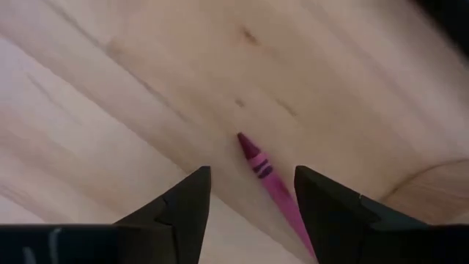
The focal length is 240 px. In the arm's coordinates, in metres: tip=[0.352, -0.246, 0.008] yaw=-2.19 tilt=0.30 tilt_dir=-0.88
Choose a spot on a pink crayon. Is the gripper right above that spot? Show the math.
Pink crayon: pixel (256, 158)
Where the gripper would land: (253, 169)
Gap right in the picture ≈ 0.001 m
Gap up in the picture ≈ 0.006 m
Picture right, in the arm's axes = (cos(yaw), sin(yaw)) = (cos(-2.19), sin(-2.19)) = (-0.580, -0.814)
Picture up, in the arm's axes = (-sin(yaw), cos(yaw)) = (0.814, -0.580)
Move = gap right × picture right + gap up × picture up = 0.001 × (-0.580, -0.814) + 0.006 × (0.814, -0.580) = (0.004, -0.004) m
Target = tip + move = (0.352, -0.246) + (0.004, -0.004) = (0.356, -0.250) m
Length of the move = √(0.004² + (-0.004)²) = 0.006 m
Lined up (within 0.02 m)? 0.006 < 0.02, so yes
